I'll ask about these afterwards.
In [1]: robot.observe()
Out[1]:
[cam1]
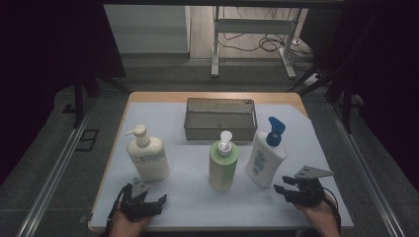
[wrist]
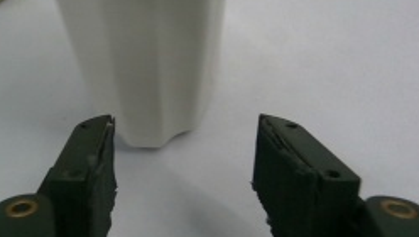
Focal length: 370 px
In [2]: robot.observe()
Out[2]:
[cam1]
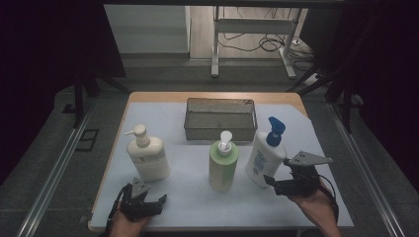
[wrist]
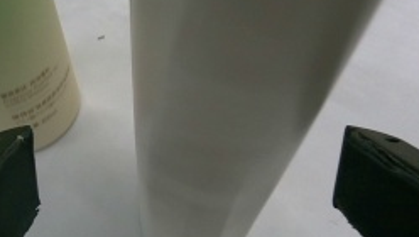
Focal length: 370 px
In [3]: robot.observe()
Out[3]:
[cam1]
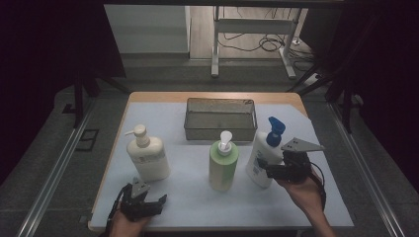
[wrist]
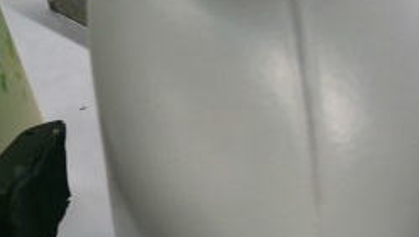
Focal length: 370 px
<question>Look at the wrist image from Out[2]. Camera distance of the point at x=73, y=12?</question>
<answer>30.0 centimetres</answer>
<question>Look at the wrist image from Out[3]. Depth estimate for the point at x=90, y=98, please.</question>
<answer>28.9 centimetres</answer>
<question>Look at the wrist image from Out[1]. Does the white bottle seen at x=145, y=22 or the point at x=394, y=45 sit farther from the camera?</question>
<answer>the point at x=394, y=45</answer>
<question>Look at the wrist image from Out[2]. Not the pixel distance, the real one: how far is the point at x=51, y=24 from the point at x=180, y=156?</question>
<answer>12.0 centimetres</answer>
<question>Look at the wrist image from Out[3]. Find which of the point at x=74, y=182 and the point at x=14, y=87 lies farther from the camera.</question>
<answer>the point at x=74, y=182</answer>
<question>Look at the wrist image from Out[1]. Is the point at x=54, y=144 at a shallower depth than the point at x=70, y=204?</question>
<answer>nope</answer>
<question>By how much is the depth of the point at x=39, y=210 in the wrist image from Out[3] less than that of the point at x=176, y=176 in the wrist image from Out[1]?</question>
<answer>7.2 centimetres</answer>
